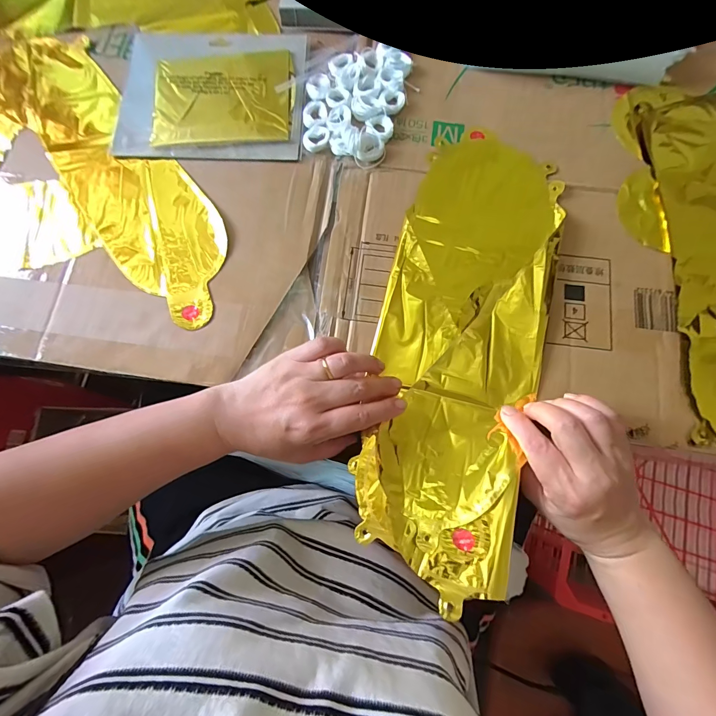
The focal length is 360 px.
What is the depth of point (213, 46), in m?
0.38
